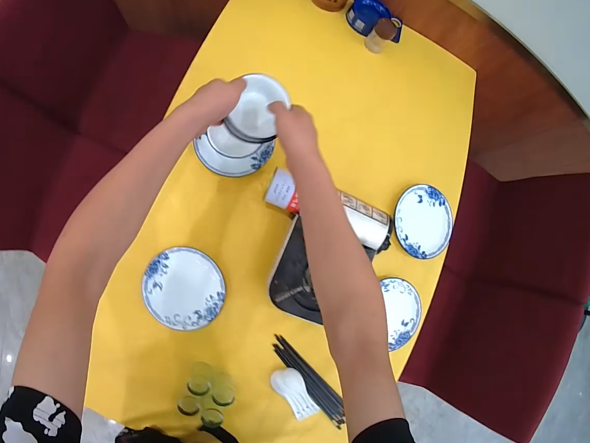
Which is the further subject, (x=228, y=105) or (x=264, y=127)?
(x=264, y=127)

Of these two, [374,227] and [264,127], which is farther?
[374,227]

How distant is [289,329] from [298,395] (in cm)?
14.9

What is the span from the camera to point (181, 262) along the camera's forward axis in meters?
0.569

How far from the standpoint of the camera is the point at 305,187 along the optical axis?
1.351ft

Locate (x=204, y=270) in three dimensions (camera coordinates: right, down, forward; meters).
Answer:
(-0.168, 0.091, 0.575)

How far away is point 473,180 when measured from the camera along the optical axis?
41.74 inches

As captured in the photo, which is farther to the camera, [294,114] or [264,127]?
[264,127]

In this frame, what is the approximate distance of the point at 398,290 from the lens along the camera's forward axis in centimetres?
65.7

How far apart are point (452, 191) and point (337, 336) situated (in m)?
0.519

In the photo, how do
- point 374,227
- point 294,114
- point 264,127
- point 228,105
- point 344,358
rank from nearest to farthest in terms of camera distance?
point 344,358
point 228,105
point 294,114
point 264,127
point 374,227

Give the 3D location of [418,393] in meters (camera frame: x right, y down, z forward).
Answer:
(0.707, 0.923, 1.483)

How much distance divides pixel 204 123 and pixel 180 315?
0.378 metres

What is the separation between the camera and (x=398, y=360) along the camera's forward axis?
0.654m

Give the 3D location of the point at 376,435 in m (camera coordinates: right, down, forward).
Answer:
(0.087, 0.206, 0.256)

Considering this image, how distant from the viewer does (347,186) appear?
653 millimetres

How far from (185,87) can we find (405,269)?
615 millimetres

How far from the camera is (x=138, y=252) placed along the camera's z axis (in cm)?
57.4

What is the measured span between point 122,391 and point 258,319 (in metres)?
0.348

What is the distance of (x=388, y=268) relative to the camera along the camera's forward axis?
0.662 meters

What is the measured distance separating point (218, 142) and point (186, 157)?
0.237 feet

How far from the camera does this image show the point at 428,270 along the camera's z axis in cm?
68.9

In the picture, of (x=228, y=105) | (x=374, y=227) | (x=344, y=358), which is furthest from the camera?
(x=374, y=227)
